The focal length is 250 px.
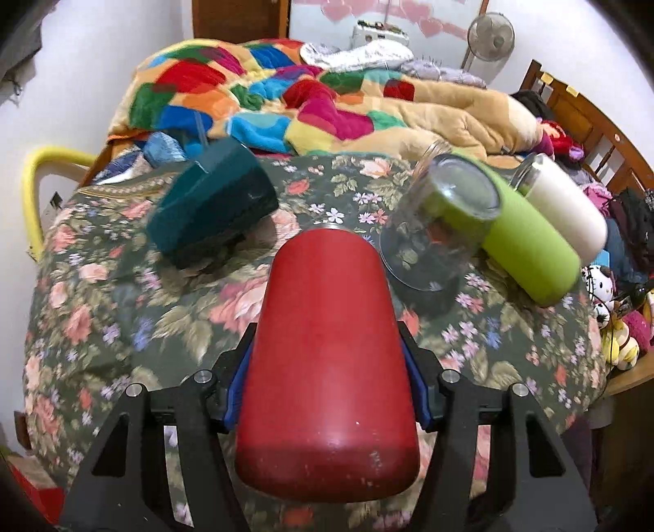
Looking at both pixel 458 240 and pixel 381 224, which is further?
pixel 381 224

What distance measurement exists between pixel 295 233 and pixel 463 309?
5.97 inches

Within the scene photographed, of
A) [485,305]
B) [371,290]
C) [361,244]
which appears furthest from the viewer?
[485,305]

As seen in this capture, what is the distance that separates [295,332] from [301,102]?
21.30 inches

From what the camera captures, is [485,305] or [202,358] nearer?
[202,358]

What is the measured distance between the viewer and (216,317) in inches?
6.42

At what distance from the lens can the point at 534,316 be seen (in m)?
0.183

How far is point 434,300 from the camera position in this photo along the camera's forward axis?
7.20 inches

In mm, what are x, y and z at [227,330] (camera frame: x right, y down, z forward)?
(-69, 46, 160)

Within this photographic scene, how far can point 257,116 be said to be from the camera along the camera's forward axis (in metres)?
0.426

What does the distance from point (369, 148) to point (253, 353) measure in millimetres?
394

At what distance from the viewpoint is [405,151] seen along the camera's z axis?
418 millimetres

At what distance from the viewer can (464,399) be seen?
61 mm

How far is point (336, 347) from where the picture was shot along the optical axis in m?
0.076

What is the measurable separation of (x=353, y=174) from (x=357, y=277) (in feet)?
0.546

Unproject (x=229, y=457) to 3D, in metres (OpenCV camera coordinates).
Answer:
(-0.057, 0.112, 0.105)

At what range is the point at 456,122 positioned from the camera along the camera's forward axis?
476mm

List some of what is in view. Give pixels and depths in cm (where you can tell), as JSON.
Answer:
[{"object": "dark teal cup", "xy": [212, 204], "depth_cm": 14.3}, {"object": "colourful quilt", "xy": [265, 102], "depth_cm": 52.3}, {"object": "floral cloth", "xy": [122, 327], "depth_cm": 17.7}, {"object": "clear glass", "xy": [441, 229]}, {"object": "green bottle", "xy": [527, 245], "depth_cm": 16.0}, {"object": "white bottle", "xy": [563, 208]}]
